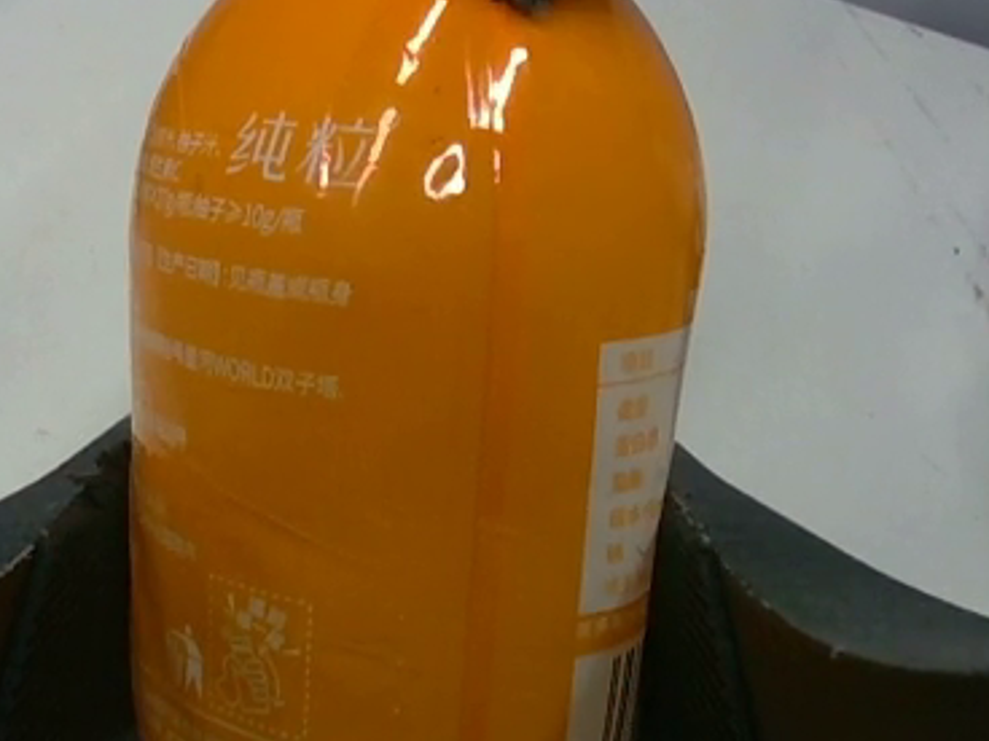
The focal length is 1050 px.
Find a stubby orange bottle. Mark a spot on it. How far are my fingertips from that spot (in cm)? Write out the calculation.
Where the fingertips would meet: pixel (383, 471), depth ≈ 14.8 cm
Stubby orange bottle: pixel (420, 210), depth ≈ 8.5 cm
Ahead = object depth - fingertip depth = 8.5 - 14.8 = -6.3 cm
Right of the fingertips ≈ 0.6 cm
Down from the fingertips ≈ -3.2 cm
Straight-line distance = √(ahead² + right² + down²) = √((-6.3)² + 0.6² + (-3.2)²) = 7.1 cm
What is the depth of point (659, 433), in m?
0.100
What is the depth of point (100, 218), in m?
0.441
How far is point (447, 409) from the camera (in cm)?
8.7
